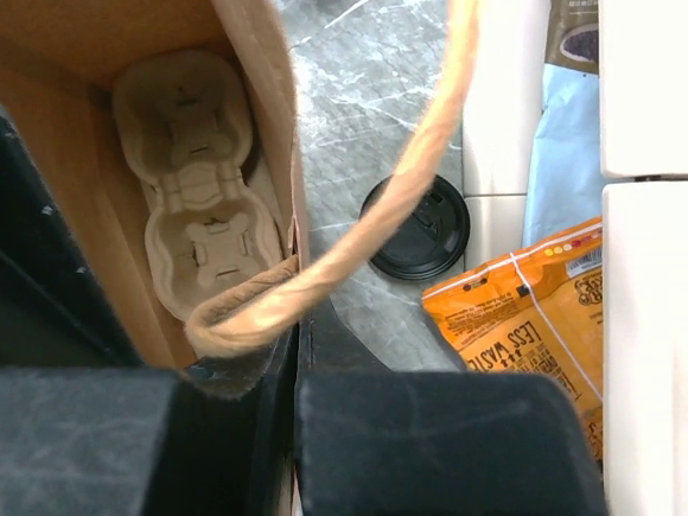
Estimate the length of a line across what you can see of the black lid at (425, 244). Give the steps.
Actual size ≈ 8.5 cm
Opposite edges: (400, 277), (462, 198)
Apparent size = √((462 − 400)² + (277 − 198)²) = 100 px
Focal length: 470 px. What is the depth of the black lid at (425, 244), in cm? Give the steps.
Distance from the camera = focal length × actual size ÷ apparent size = 470 × 8.5 ÷ 100 = 40.0 cm
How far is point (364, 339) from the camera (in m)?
0.426
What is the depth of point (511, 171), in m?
0.392
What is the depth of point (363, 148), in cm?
41.9
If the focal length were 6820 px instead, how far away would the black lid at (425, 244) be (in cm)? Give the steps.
Distance from the camera = focal length × actual size ÷ apparent size = 6820 × 8.5 ÷ 100 = 579.7 cm
